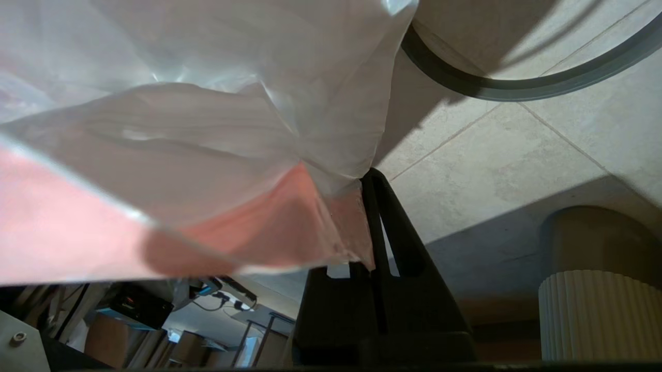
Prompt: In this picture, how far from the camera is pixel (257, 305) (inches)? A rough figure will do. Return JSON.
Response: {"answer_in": 60}

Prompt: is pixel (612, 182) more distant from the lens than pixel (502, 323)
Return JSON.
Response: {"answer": false}

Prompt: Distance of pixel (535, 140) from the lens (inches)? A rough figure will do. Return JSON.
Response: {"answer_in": 16}

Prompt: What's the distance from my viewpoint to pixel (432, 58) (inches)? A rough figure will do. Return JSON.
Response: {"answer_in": 15}

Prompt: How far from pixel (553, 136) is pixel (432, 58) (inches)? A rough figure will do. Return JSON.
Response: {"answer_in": 7}

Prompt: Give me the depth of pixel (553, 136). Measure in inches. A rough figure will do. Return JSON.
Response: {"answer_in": 16}

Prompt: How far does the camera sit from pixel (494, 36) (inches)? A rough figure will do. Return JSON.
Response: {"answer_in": 13}

